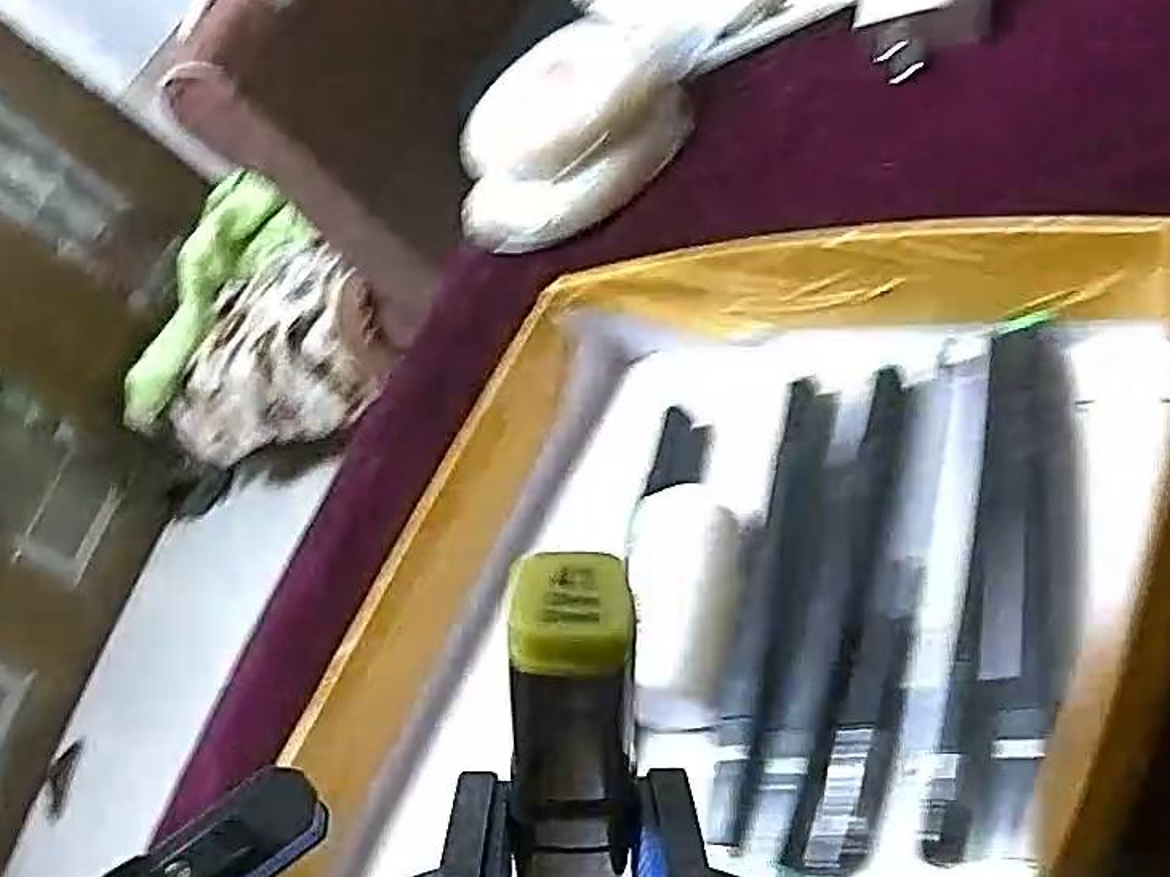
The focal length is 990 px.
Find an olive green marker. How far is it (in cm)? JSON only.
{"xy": [568, 690], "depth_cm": 10.2}
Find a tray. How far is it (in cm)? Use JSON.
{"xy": [869, 258], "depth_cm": 24.5}
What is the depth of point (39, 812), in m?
2.534
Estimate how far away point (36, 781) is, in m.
2.585
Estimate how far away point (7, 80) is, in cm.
249.6
